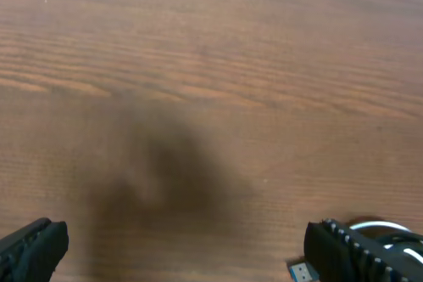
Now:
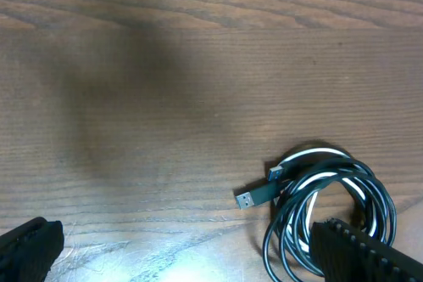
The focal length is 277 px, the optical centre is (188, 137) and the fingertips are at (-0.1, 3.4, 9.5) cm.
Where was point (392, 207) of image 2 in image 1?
out of view
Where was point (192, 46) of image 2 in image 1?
[241, 120]
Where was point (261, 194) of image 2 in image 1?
[314, 271]
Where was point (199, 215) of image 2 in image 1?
out of view
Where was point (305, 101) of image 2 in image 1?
[354, 177]
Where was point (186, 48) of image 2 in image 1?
[236, 121]
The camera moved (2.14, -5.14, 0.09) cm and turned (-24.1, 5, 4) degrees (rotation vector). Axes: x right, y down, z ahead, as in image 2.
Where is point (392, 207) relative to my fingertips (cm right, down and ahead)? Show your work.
Same point in image 1: out of view, so can't triangulate
Estimated depth ≈ 24.5 cm
Right of the camera ≈ 18.4 cm
Down from the camera ≈ 6.3 cm
From the fingertips = (right, down, depth) - fingertips = (18.4, 6.3, 24.5) - (-0.1, 3.4, 9.5) = (18.5, 2.9, 15.0) cm
Between the fingers? no
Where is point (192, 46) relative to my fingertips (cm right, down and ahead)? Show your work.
Same point in image 1: (241, 120)
Lens distortion: small
With the camera's turn undone = (241, 120) rotated by (24.1, -5, -4) degrees = (215, -10)
Parallax in y = -10 - 46 = -56 px
Pixels from centre = -10 - 137 = -147 px
Depth = (focal length * move down - pixels from centre * move ahead) / parallax = (277 * (-5.14) - (-147) * 0.09) / (-56) = (-1423.78 - (-13.23)) / (-56) = -1410.55 / (-56) = 25.2 cm
Right of the camera = (x - centre x) * depth / focal length = (192 - 188) * 25.2 / 277 = 0.4 cm
Down from the camera = (y - centre y) * depth / focal length = (46 - 137) * 25.2 / 277 = -8.3 cm
From the fingertips = (right, down, depth) - fingertips = (0.4, -8.3, 25.2) - (-0.1, 3.4, 9.5) = (0.5, -11.7, 15.7) cm
Between the fingers? no
